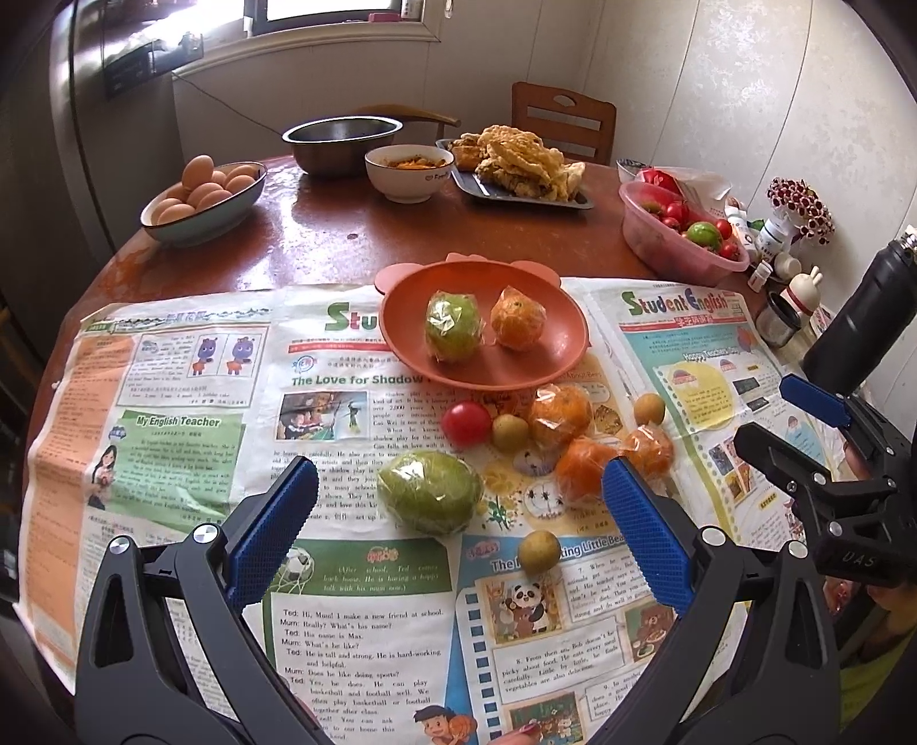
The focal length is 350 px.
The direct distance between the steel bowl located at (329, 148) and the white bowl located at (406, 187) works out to 137 mm.
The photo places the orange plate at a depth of 251 mm.
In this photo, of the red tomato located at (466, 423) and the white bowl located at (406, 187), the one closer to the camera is the red tomato.
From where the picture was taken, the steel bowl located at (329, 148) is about 384 mm away.
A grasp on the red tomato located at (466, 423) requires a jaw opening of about 29 mm.
